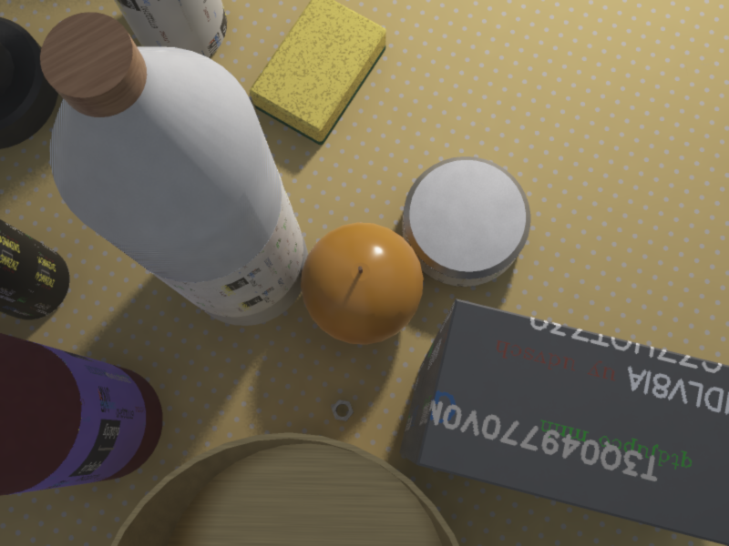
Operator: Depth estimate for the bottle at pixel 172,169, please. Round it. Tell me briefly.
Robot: It's about 12 inches away.
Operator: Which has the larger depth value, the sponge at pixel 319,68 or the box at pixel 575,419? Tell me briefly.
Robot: That would be the sponge.
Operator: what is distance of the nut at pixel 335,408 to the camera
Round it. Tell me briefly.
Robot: 21 inches or so.
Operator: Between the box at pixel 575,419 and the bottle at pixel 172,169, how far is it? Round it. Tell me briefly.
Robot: Around 7 inches.
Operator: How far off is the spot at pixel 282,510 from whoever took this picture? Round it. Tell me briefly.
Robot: Roughly 21 inches from the viewpoint.
